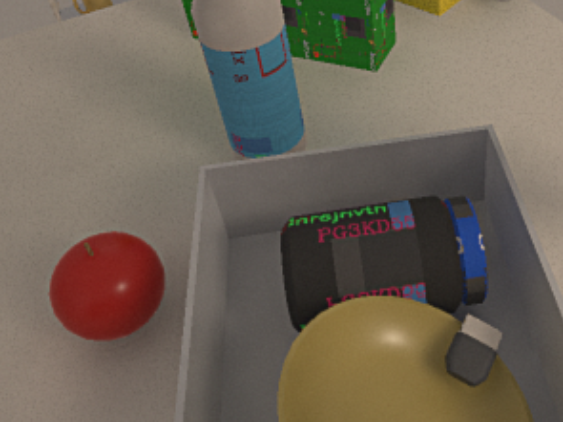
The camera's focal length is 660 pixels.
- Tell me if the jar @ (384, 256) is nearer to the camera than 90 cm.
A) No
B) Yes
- B) Yes
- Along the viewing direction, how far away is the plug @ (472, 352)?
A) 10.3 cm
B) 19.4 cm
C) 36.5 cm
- C) 36.5 cm
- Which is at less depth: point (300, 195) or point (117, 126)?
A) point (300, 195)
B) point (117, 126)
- A) point (300, 195)
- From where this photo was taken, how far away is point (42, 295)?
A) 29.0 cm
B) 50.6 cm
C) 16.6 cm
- B) 50.6 cm
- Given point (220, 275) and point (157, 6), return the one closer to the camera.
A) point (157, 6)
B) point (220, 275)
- B) point (220, 275)
